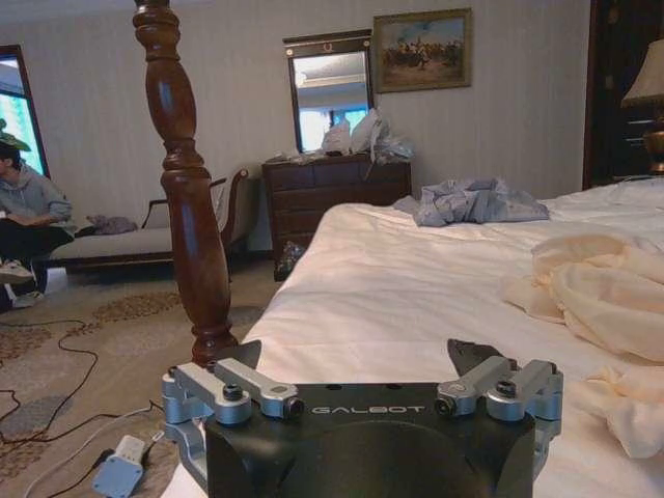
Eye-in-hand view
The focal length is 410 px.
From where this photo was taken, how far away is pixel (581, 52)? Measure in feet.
11.1 ft.
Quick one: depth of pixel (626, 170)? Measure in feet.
10.8 ft.
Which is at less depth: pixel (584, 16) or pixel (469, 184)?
Pixel (469, 184).
